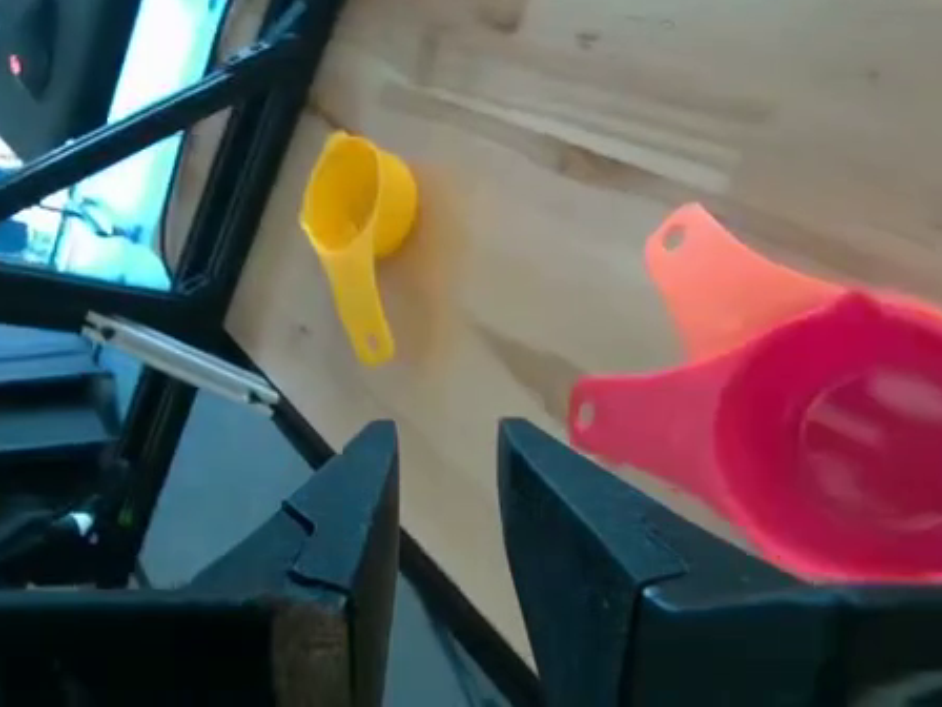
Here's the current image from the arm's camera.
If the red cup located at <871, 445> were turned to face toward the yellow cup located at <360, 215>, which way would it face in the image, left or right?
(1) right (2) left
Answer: (2) left
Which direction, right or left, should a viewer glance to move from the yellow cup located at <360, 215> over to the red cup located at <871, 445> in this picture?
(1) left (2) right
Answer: (2) right
